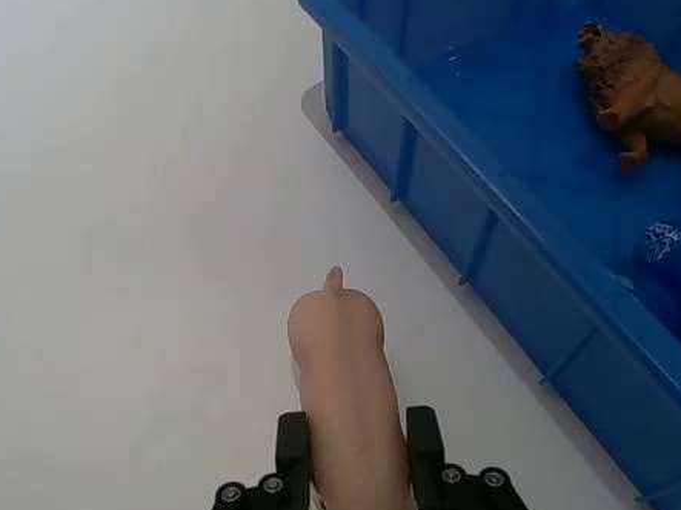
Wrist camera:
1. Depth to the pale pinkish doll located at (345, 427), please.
Around 16.7 cm
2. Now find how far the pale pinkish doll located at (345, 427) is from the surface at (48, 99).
Around 21.7 cm
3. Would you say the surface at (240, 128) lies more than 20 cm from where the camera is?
Yes
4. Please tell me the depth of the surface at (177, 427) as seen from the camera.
Around 21.3 cm
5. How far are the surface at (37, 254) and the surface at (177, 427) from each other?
Around 9.3 cm
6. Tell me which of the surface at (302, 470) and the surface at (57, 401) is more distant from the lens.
The surface at (57, 401)
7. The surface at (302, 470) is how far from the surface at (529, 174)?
Around 16.1 cm
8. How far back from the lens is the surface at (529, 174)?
Around 25.6 cm
